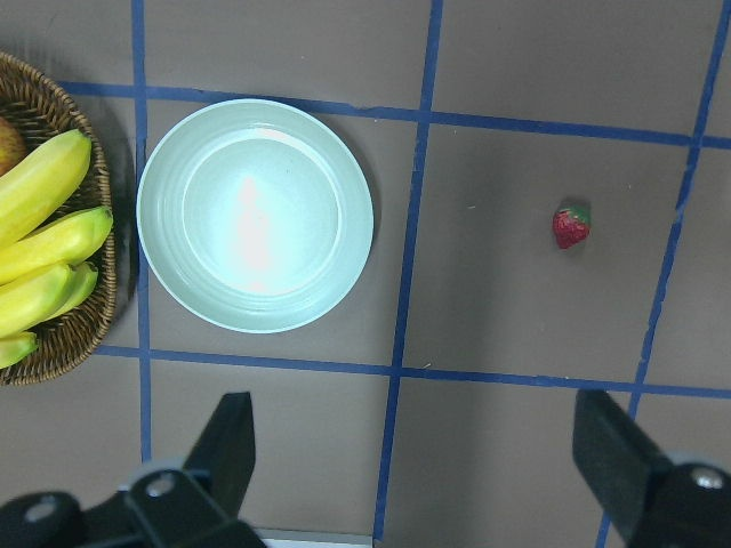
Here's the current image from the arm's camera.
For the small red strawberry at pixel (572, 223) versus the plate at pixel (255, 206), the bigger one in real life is the plate.
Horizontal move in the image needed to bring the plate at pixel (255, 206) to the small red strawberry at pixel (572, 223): right.
